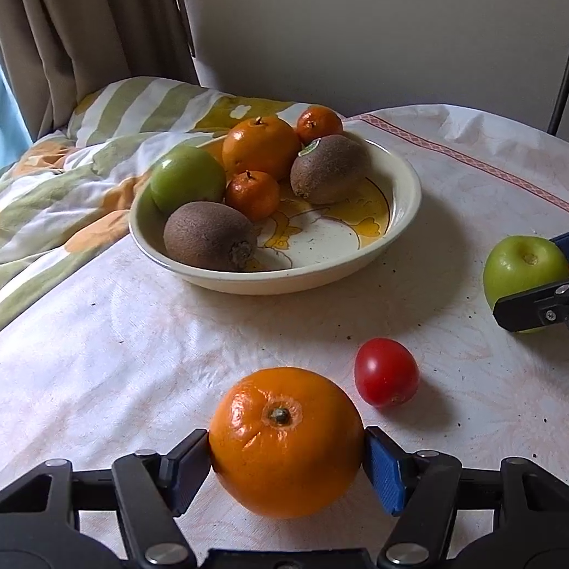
**Is it false or true that the green apple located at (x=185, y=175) lies on the side of the small red fruit located at (x=386, y=368) opposite the right?**
true

**Suppose the lens is sharp at the distance of the small red fruit located at (x=386, y=368). Is the green apple blurry from being in front of the focus or behind the focus?**
behind the focus

**If the picture were rotated 90 degrees to the right, would the green apple sit above or below the small red fruit located at (x=386, y=368)?**
above

**A shout from the camera bounces off each object. Which of the green apple or the small red fruit located at (x=386, y=368) sends its echo back slower?**
the green apple

